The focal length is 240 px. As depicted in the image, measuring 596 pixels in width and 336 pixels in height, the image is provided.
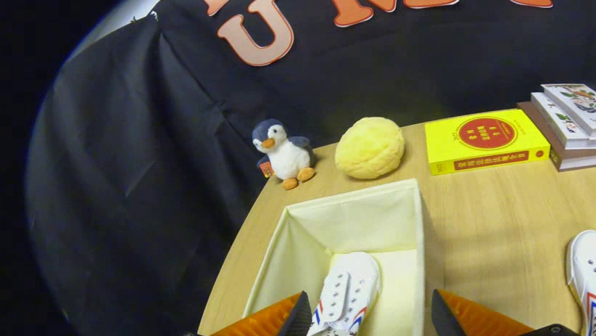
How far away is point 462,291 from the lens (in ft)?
0.708

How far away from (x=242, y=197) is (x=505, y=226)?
1052mm

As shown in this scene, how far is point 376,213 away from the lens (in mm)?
279

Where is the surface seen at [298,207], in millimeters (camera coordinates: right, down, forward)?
(0, 62, 328)

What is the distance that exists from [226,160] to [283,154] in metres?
0.499

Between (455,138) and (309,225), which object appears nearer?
(309,225)

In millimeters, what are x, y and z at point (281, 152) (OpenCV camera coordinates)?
(-47, -51, 664)

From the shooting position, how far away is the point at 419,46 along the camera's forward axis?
1.719ft

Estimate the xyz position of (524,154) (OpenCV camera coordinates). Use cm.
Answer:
(41.5, -5.1, 29.8)

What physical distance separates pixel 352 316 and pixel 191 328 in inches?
33.37

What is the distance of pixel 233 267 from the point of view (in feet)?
1.743

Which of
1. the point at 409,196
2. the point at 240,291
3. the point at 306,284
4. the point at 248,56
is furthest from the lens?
the point at 248,56

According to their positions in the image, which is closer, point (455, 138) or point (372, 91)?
point (455, 138)

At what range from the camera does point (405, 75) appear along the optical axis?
60.7 centimetres

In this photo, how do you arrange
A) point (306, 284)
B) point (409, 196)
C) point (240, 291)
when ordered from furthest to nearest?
point (240, 291) → point (306, 284) → point (409, 196)

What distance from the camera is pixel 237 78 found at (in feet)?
2.973

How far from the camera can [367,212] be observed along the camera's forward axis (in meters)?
0.283

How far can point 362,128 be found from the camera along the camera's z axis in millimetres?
503

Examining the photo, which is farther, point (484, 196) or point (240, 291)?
point (240, 291)

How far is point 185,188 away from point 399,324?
98.9 centimetres

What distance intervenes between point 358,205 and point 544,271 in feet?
0.934

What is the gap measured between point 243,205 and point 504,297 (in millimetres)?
1091

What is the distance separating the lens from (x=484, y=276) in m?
0.211
